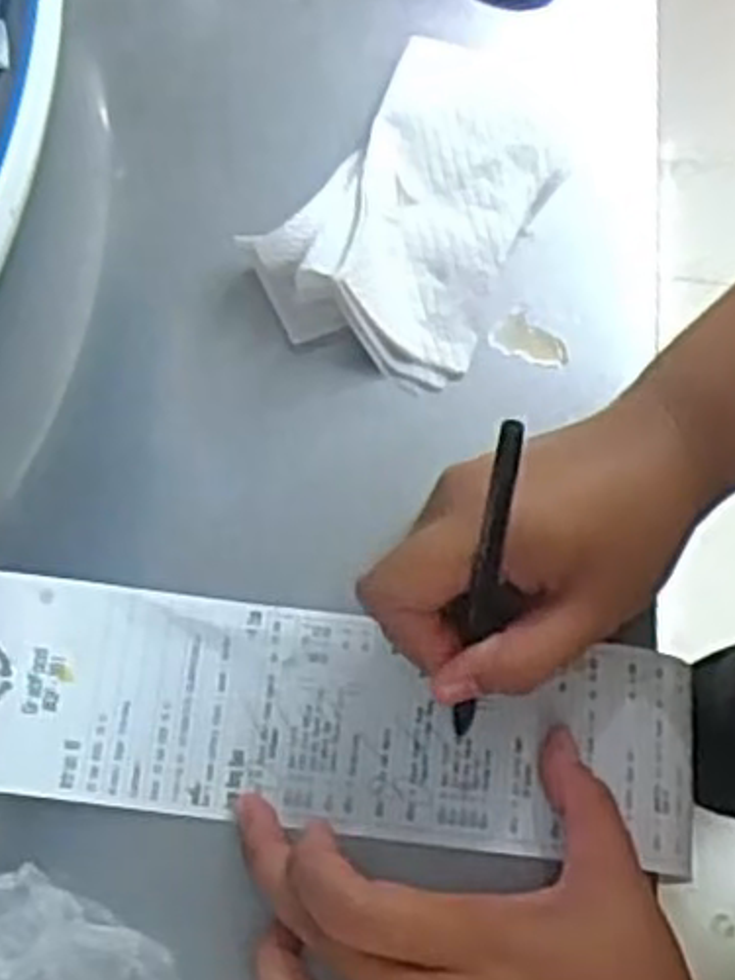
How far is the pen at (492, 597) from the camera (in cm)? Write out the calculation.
Opposite edges: (524, 434), (452, 724)
Real size across the view ≈ 9.7 cm
Apparent size = √((524 − 452)² + (724 − 434)²) = 299 px
Focal length ≈ 1270 px
Distance from the camera = focal length × real size / apparent size = 1270 × 9.7 / 299 = 41.2 cm
